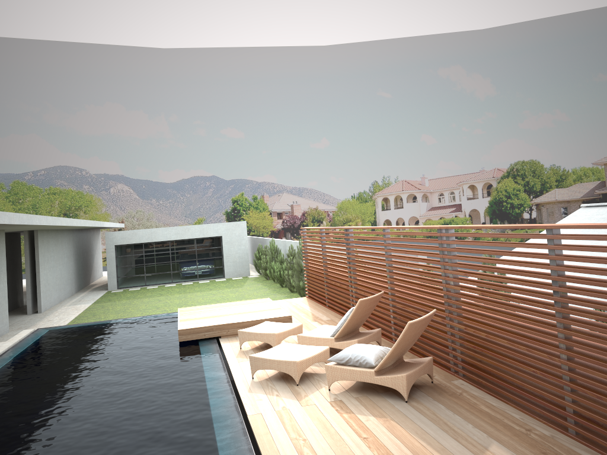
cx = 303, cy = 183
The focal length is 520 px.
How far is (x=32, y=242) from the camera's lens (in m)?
19.4

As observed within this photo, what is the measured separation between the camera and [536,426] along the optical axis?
455 cm

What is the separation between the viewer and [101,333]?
1057 centimetres

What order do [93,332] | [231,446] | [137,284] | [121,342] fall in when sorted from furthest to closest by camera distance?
1. [137,284]
2. [93,332]
3. [121,342]
4. [231,446]

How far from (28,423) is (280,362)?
2.82 m

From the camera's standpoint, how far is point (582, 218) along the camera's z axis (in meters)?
14.6

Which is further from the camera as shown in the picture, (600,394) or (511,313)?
(511,313)

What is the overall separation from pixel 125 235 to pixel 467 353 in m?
22.1

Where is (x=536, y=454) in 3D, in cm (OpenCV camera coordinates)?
(180, 209, 405)

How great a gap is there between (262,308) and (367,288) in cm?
269

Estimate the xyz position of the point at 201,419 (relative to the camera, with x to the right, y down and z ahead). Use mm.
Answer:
(-1044, 2421, 5381)

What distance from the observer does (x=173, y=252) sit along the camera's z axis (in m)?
25.9

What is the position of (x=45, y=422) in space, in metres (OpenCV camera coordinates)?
(-2.79, 2.59, 5.66)

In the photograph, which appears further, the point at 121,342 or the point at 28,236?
the point at 28,236

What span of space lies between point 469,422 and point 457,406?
408 mm

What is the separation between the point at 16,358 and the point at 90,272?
21712 millimetres

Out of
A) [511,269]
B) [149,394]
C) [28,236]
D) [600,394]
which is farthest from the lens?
[28,236]

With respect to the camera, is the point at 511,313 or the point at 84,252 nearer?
the point at 511,313

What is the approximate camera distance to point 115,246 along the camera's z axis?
2526 centimetres

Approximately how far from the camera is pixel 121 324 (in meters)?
11.4

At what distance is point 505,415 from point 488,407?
228mm

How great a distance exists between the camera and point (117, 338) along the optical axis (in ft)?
32.5

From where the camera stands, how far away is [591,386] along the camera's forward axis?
4139 mm
